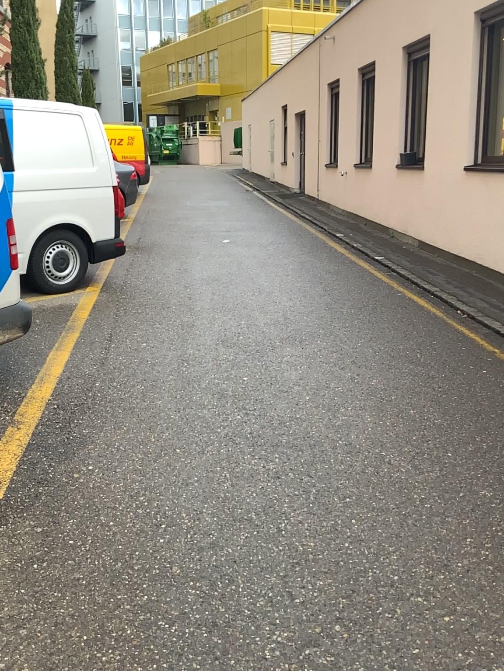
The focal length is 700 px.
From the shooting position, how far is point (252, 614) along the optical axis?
236 centimetres

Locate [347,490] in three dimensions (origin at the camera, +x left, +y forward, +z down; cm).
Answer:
(-43, 320, 70)

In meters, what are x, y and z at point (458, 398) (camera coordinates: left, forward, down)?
(-1.28, 4.40, 0.39)

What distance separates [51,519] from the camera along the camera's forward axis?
288 cm

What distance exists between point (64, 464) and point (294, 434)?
120cm

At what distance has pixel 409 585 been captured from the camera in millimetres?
2535

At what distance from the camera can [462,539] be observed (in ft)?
9.32

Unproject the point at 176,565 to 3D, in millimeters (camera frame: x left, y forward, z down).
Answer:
(278, 2613, 845)

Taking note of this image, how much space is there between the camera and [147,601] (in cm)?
241

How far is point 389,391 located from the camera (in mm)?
4463

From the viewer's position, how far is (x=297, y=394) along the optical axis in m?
4.34

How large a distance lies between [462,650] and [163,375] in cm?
272

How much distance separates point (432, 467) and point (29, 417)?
2147 mm

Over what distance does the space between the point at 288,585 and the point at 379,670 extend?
18.2 inches

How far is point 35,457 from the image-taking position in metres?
3.42

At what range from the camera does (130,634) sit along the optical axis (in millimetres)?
2262
